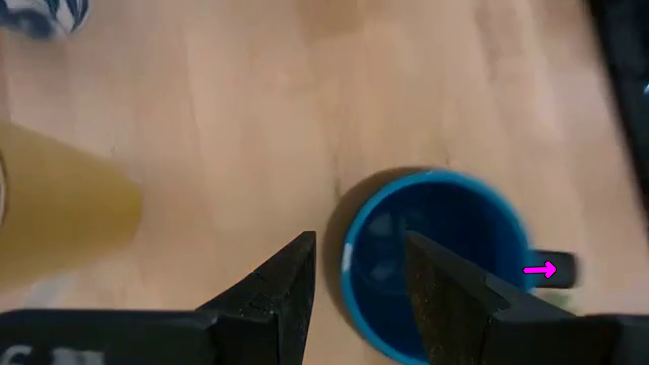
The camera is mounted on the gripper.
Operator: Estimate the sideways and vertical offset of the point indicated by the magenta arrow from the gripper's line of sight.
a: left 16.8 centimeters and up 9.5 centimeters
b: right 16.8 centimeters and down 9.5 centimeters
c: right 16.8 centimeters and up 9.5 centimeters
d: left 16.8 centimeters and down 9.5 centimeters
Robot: b: right 16.8 centimeters and down 9.5 centimeters
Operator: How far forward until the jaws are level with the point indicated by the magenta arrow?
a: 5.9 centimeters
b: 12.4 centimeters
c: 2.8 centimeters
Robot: b: 12.4 centimeters
